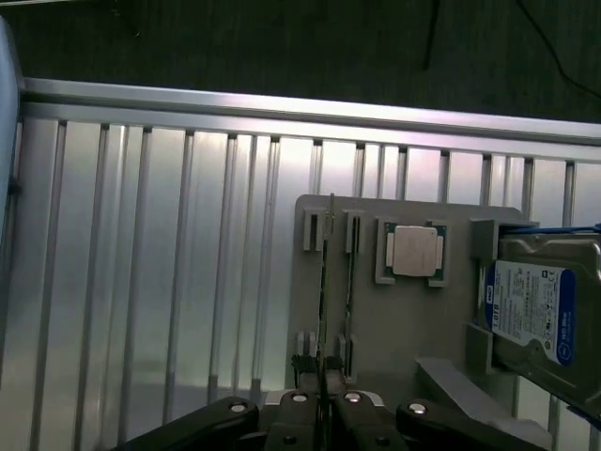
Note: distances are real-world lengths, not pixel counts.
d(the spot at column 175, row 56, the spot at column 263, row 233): 108.1 cm
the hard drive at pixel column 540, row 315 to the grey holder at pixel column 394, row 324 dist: 11.9 cm
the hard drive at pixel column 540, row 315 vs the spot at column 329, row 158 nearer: The hard drive at pixel column 540, row 315
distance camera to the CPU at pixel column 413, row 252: 32.0 cm
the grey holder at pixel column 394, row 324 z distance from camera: 33.2 cm
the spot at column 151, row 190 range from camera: 34.0 cm
